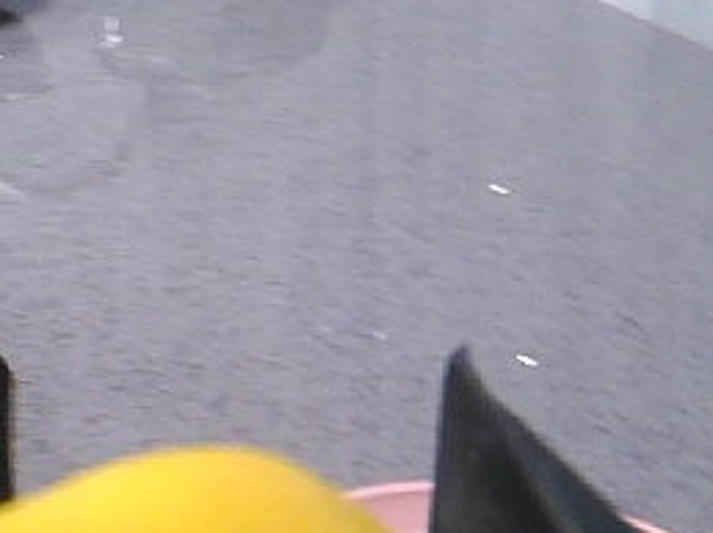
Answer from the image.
Along the viewing direction, how far away is the spot at (x=366, y=158) in cm? Number only.
Answer: 76.2
From this vantage point, how far off is the spot at (x=479, y=189) in cm? Number only.
Answer: 73.2
Work out how far the spot at (x=642, y=114) is from the camera's viewpoint. Measure in cm. Number only.
Answer: 81.5
So how far is the spot at (x=258, y=316) from the spot at (x=683, y=432) in cm? Number only.
Answer: 18.3
Camera-to-spot at (x=468, y=139) range in cm? Number only.
Answer: 78.5
